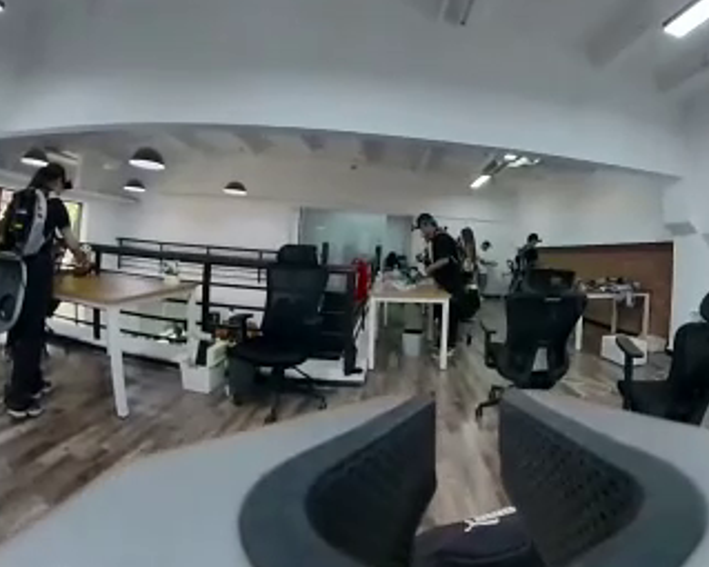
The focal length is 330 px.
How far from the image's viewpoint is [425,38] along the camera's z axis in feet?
8.683

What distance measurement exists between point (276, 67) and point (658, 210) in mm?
4813

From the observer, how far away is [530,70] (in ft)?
8.397

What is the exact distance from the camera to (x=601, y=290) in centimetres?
362.1

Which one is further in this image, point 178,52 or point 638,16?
point 178,52

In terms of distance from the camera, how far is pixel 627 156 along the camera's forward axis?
248.9 centimetres

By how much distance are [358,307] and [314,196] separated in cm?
269.1

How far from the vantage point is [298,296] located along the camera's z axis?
270.7cm

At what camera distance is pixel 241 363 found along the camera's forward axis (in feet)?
8.961

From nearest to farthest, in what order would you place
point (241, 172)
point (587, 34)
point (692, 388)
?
point (692, 388)
point (587, 34)
point (241, 172)

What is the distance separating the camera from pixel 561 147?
2574 millimetres

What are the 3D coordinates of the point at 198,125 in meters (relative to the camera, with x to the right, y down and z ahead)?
(-1.508, -1.378, 2.965)

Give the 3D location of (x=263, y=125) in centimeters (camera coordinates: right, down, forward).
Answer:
(-86.1, -134.6, 286.3)

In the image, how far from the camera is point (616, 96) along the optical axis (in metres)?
2.457

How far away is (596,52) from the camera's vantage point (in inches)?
93.21

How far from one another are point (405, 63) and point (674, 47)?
2841mm

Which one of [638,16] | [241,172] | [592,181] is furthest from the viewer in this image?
[241,172]

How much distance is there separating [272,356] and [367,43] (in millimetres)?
2778

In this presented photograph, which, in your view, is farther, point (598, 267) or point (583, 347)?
point (598, 267)

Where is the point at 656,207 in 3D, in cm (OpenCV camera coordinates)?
(387.2, -90.3, 310.6)

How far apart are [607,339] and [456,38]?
149.94 inches

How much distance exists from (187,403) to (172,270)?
1.024 metres
